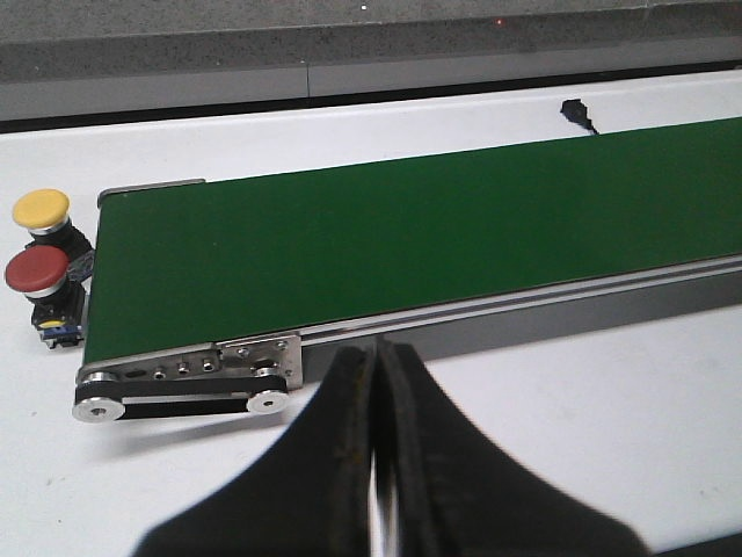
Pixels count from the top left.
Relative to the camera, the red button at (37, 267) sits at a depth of 38.1 centimeters.
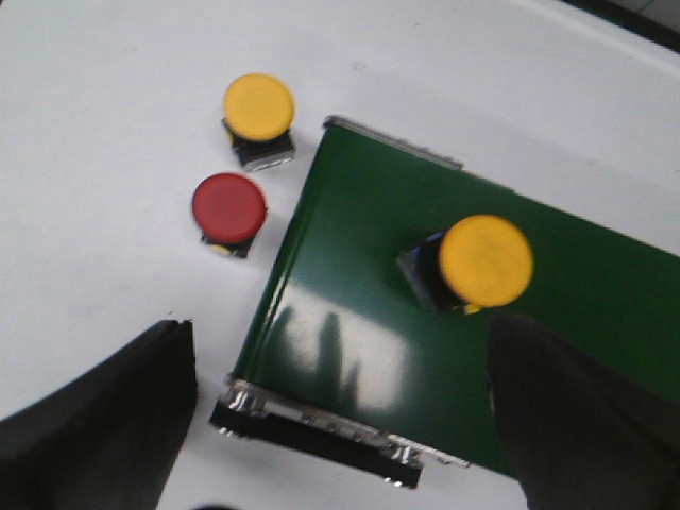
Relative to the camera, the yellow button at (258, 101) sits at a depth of 28.2 centimeters.
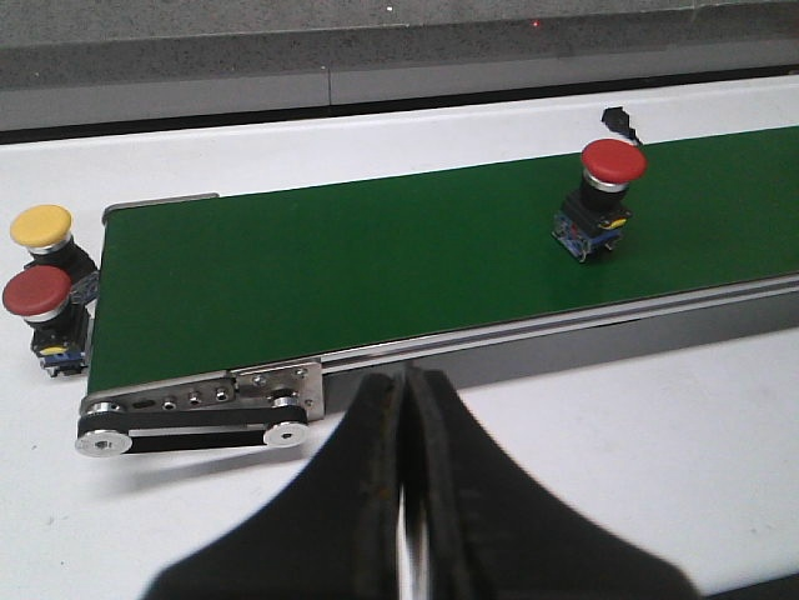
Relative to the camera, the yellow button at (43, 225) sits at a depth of 41.5 centimeters.
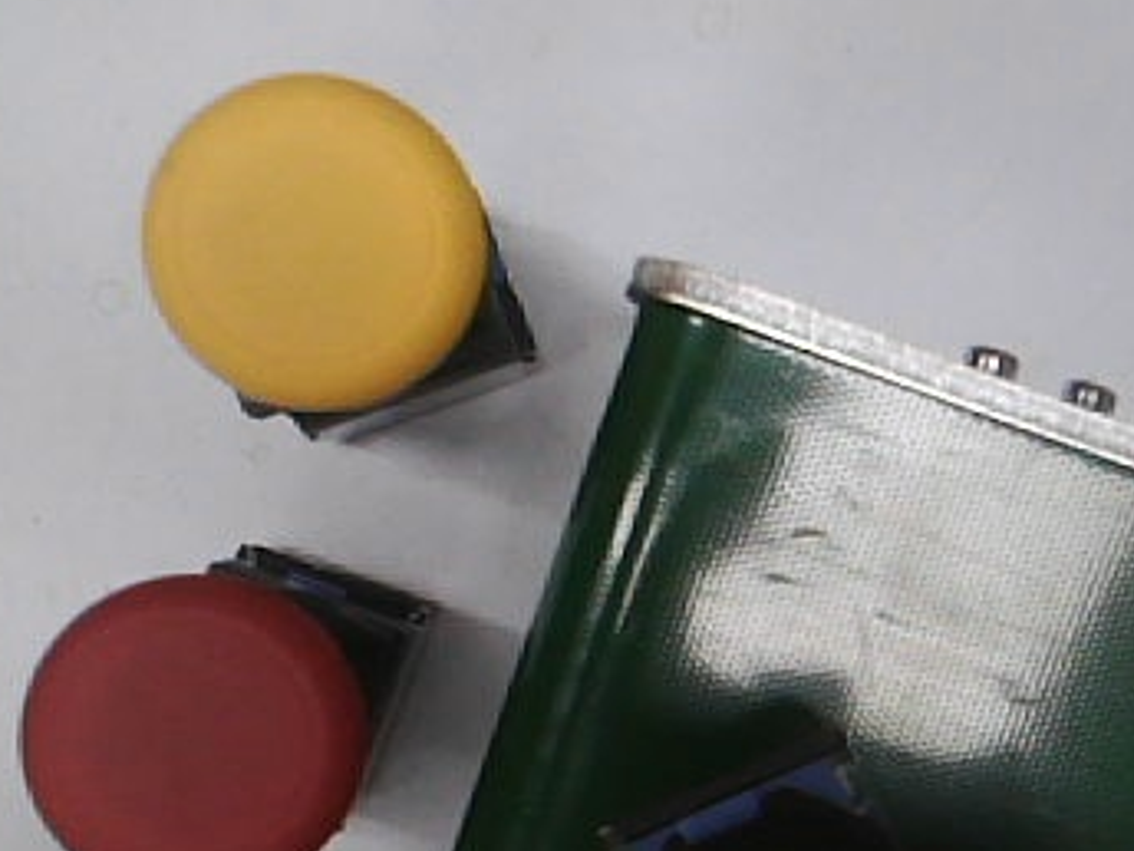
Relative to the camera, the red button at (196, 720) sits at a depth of 18.8 centimeters.
